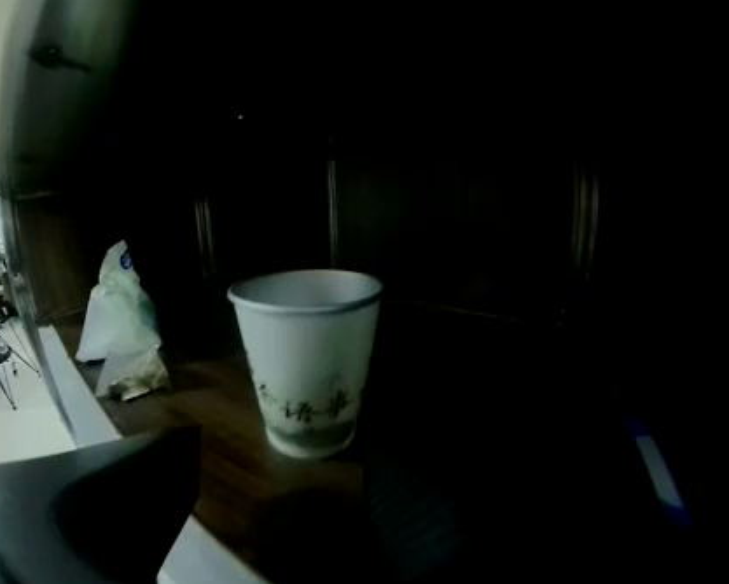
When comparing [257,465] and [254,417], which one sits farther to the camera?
[254,417]

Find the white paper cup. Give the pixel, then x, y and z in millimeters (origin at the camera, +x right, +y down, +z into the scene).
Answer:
(308, 361), at (-19, 24, 89)

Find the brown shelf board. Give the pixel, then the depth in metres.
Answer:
(226, 457), 0.105 metres

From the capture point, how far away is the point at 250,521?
0.076 metres

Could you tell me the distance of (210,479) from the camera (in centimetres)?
9.0

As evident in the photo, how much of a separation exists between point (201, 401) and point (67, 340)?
25.3 cm

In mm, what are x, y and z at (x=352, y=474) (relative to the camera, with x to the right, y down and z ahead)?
(-2, 93, 120)

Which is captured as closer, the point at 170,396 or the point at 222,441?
the point at 222,441

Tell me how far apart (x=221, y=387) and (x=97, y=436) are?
0.087m

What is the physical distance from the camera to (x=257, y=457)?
11.3 centimetres

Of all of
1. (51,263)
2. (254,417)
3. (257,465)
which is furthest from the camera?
(51,263)

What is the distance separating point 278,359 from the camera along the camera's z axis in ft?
0.291

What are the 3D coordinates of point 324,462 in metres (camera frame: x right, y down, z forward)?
(-0.016, 0.086, 0.118)

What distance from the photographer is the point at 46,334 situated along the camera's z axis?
19.4cm

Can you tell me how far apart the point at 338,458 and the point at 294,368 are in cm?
6.7

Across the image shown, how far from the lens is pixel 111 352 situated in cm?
16.6

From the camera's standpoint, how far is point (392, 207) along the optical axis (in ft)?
1.172

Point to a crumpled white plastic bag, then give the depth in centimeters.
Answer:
[123, 312], 17.1 centimeters

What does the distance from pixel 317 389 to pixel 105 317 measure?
0.729 feet

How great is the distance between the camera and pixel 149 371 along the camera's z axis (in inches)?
5.79
